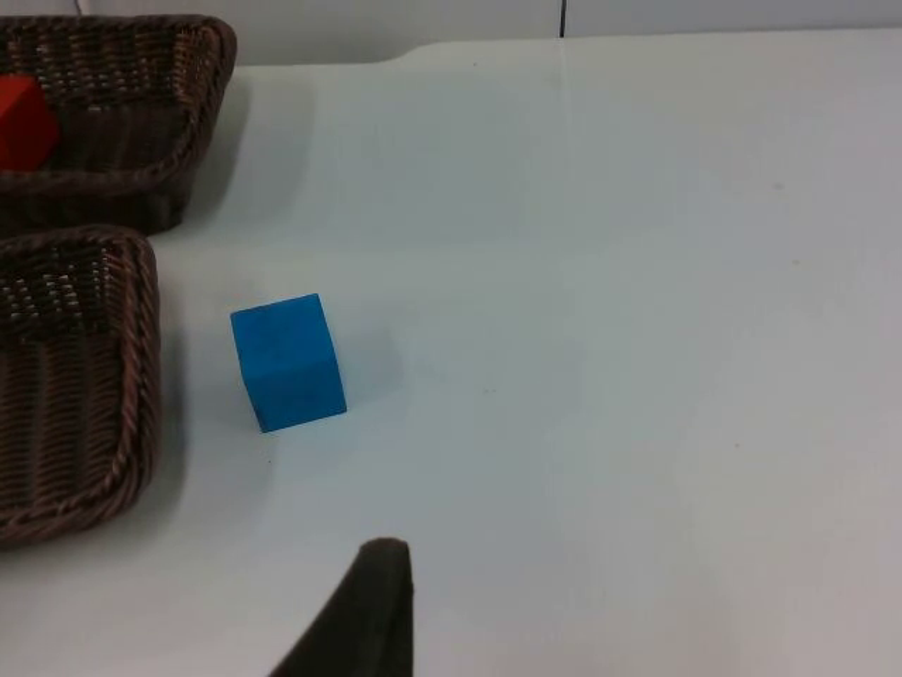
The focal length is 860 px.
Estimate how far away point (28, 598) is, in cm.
41.6
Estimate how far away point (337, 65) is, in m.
0.711
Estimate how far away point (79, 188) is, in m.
0.514
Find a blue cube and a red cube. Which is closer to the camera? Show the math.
Blue cube: at (283, 342), depth: about 45.1 cm
Red cube: at (30, 130), depth: about 58.3 cm
Compare the depths: 45.1 < 58.3
Answer: blue cube
